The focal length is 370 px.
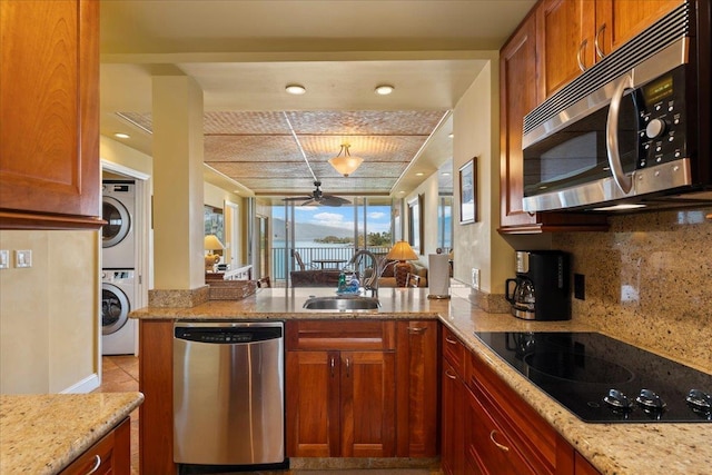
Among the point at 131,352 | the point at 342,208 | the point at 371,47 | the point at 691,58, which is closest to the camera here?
the point at 691,58

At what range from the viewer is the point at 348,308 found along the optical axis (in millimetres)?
2727

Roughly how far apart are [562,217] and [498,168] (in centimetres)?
57

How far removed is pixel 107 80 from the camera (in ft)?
7.76

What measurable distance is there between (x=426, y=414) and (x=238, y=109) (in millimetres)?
2470

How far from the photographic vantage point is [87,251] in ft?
11.1

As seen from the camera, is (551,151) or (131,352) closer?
(551,151)

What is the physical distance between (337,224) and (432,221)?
163 inches

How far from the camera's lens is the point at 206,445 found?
6.82 ft

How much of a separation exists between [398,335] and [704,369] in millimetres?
1305

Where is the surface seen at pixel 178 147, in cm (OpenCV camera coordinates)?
(-111, -56, 233)

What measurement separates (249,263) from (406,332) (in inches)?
301

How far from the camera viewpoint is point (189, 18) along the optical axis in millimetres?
1897

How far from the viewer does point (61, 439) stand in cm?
87

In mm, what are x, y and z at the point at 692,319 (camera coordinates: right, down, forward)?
(1133, 277, 1256)

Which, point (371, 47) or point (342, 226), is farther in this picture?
point (342, 226)

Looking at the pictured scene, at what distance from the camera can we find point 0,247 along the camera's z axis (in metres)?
2.49

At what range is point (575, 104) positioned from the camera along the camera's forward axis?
1219mm

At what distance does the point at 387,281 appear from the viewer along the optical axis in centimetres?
539

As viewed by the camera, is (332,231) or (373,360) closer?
(373,360)

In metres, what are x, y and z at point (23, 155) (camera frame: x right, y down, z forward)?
(-0.78, -0.19, 0.88)

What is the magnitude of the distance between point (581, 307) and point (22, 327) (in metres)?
3.62

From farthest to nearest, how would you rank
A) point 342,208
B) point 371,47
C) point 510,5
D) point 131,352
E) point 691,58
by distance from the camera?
point 342,208, point 131,352, point 371,47, point 510,5, point 691,58
